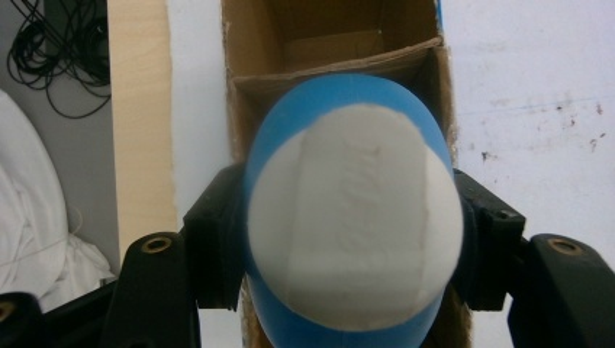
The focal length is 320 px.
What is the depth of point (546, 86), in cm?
27.9
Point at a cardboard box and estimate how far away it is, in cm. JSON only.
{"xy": [295, 39], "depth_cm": 30.3}
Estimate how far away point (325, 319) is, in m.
0.06
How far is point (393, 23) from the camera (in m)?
0.24
